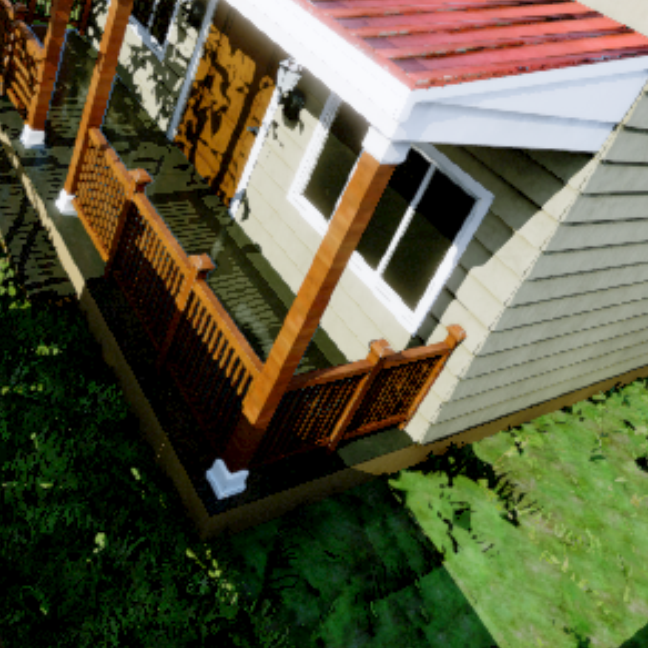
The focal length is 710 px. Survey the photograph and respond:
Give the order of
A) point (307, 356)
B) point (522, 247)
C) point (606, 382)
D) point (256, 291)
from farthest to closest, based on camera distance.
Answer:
point (606, 382) > point (256, 291) > point (307, 356) > point (522, 247)

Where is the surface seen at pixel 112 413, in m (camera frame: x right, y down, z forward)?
(-1.61, 0.63, 5.54)

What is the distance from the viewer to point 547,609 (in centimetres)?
588

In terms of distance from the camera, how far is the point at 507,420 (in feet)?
23.5

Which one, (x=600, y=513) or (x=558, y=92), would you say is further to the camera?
(x=600, y=513)

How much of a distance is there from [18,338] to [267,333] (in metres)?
2.06

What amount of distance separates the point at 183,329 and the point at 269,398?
3.62ft

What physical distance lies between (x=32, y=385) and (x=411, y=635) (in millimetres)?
3189

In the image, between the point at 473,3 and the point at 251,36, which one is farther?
the point at 251,36

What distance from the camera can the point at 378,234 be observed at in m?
6.16

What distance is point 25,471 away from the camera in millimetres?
4862

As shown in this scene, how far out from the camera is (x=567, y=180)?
186 inches

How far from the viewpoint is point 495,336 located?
5.52 meters

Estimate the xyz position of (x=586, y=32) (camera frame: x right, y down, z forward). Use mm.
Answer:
(1545, -1726, 3979)

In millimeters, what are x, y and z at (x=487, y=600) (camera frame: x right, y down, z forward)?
(1184, 1945, 5710)

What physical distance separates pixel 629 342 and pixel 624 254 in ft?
6.88

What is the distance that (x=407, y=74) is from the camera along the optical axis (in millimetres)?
3030

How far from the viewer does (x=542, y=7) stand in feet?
13.8

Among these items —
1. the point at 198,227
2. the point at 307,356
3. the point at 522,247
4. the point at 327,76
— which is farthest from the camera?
the point at 198,227

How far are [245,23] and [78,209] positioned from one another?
2.71 meters

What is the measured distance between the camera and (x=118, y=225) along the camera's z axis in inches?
228

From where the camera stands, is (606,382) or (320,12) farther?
(606,382)

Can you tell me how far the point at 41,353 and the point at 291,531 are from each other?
2.39 m
